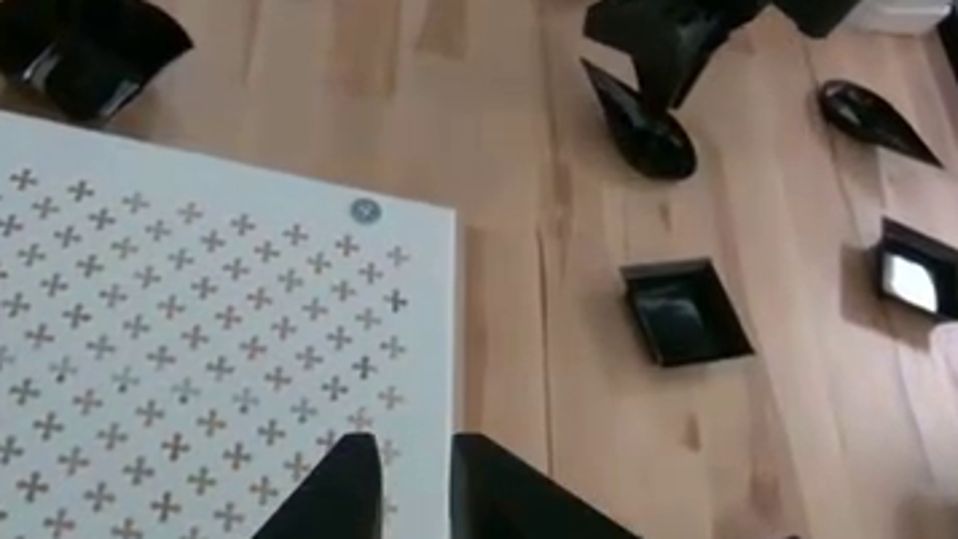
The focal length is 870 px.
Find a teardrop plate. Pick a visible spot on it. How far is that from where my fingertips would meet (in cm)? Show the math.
Where the fingertips would meet: pixel (435, 481), depth: about 10.9 cm
Teardrop plate: pixel (653, 138), depth: about 53.9 cm
Forward = object depth - fingertip depth = 53.9 - 10.9 = 43.0 cm
Right of the fingertips: about 17.7 cm
Down from the fingertips: about -13.9 cm
Distance = sqrt(forward^2 + right^2 + down^2) = sqrt(43.0^2 + 17.7^2 + (-13.9)^2) = 48.5 cm
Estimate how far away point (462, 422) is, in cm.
42.5
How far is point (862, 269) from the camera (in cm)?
54.7
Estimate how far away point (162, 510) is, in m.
0.216
